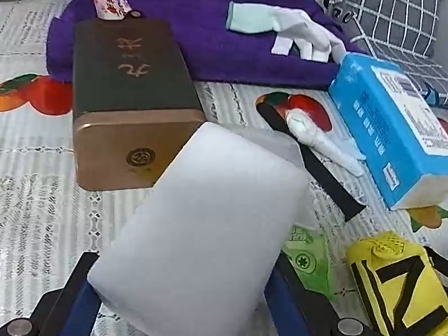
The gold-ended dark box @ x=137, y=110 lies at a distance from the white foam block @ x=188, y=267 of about 12 centimetres.
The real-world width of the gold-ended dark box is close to 8 centimetres.
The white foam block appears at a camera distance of 9 centimetres.
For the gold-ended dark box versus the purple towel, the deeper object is the purple towel.
